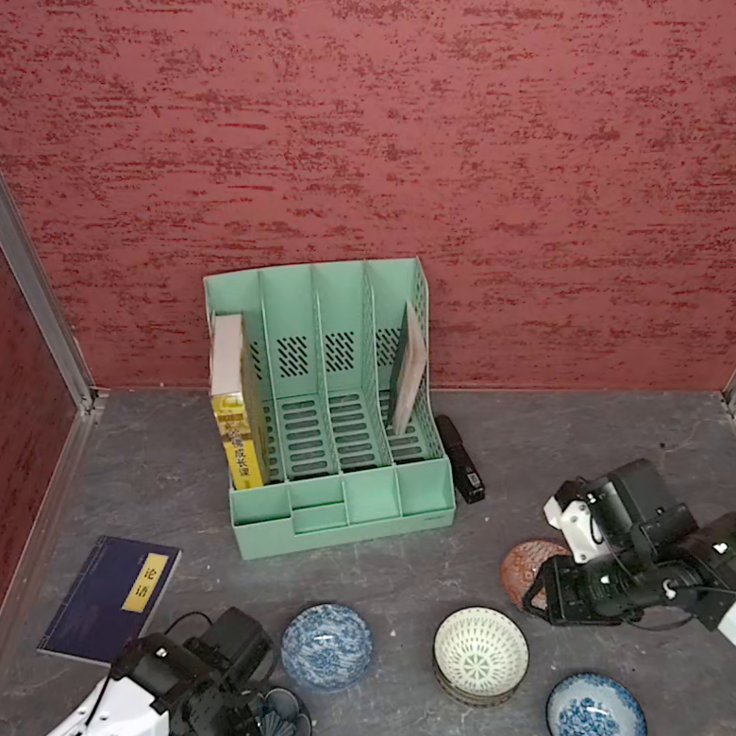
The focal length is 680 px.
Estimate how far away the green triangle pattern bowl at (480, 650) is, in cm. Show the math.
Real size ≈ 11.4 cm
Edges: (447, 617), (513, 683)
Size in pixels = sqrt((513 - 447)^2 + (683 - 617)^2) = 93 px
Distance from the camera = focal length * real size / size in pixels = 680 * 11.4 / 93 = 83.4 cm
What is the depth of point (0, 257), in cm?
100.8
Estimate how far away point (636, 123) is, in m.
0.894
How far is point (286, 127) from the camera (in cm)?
89.5
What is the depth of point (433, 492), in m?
1.069
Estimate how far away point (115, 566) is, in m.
0.998
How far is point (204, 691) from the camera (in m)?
0.575
